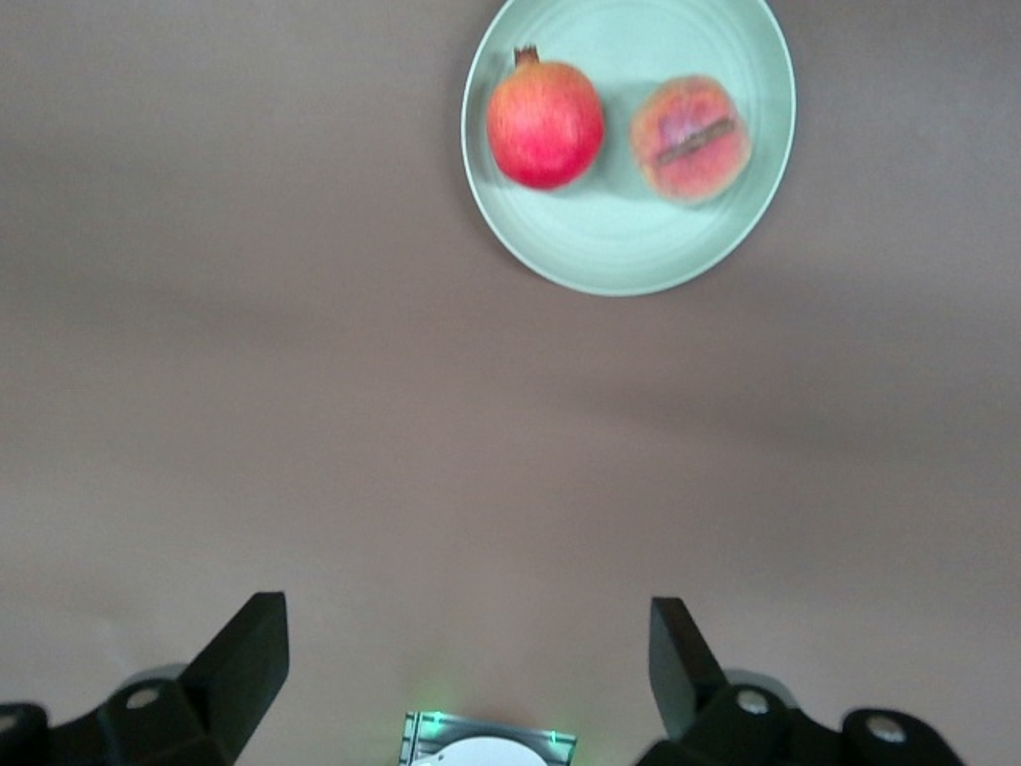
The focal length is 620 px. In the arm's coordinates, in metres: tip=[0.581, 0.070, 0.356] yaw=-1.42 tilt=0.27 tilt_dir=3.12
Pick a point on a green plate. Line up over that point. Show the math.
Green plate: pixel (607, 256)
Going straight down, the gripper lands at: (516, 294)
Offset right in the image ≈ 0.070 m
Offset up in the image ≈ 0.032 m
Image right, in the arm's axes = (cos(yaw), sin(yaw)) = (cos(-1.42), sin(-1.42)) = (0.150, -0.989)
Image up, in the arm's axes = (-sin(yaw), cos(yaw)) = (0.989, 0.150)
Move = offset right × image right + offset up × image up = 0.070 × (0.150, -0.989) + 0.032 × (0.989, 0.150) = (0.042, -0.064) m
Target = tip + move = (0.581, 0.070) + (0.042, -0.064) = (0.623, 0.006) m
Distance to move = √(0.042² + (-0.064)²) = 0.077 m
Lined up to begin with (within 0.02 m)? 0.077 ≥ 0.02, so no
